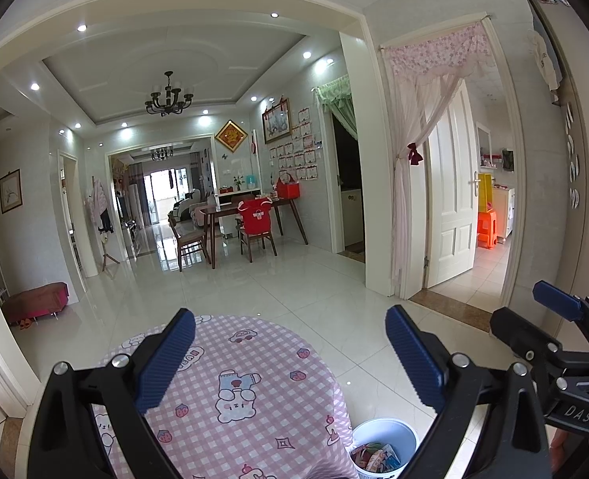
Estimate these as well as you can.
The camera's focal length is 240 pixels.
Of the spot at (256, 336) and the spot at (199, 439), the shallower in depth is the spot at (199, 439).
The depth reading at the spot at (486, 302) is 1.47 metres.
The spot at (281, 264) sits 2.88 metres from the camera.
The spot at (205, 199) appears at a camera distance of 5.10 metres.
